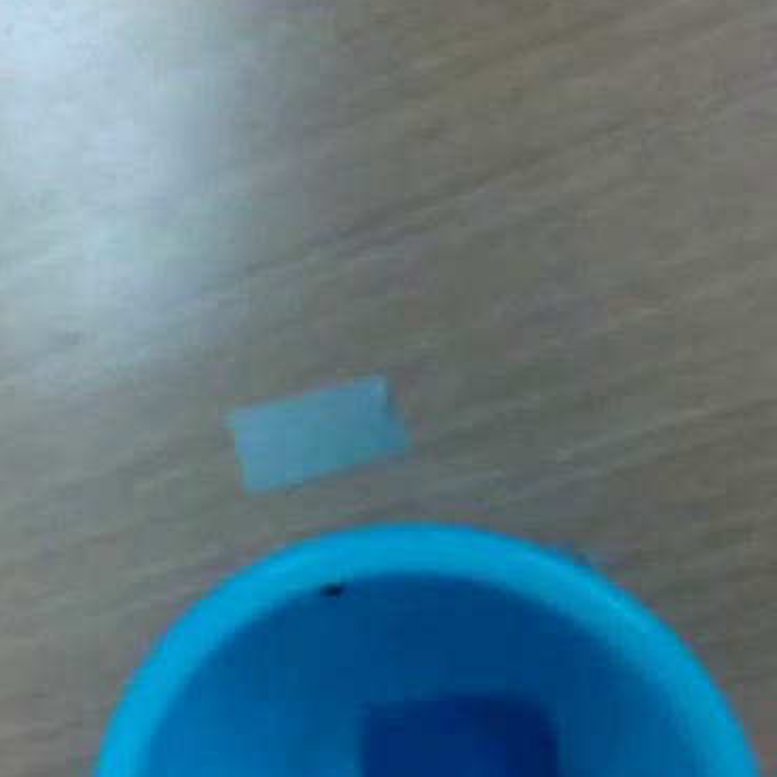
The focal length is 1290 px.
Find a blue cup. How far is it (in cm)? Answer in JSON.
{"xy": [223, 739], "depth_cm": 24.9}
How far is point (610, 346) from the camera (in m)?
0.255
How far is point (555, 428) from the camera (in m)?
0.257
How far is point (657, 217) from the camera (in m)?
0.252
